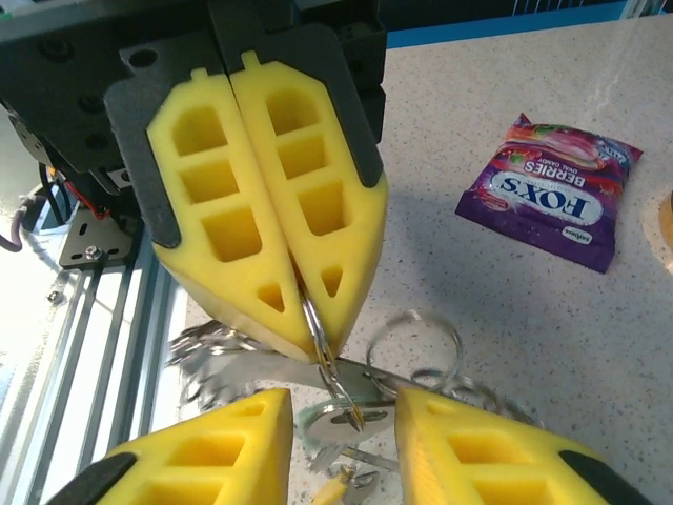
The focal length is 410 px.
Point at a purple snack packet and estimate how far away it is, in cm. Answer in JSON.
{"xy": [552, 194], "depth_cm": 37.1}
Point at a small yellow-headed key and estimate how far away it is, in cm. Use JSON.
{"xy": [334, 487], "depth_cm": 25.9}
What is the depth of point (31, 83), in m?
0.095
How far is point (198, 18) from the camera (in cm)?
9.6
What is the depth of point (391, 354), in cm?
31.7
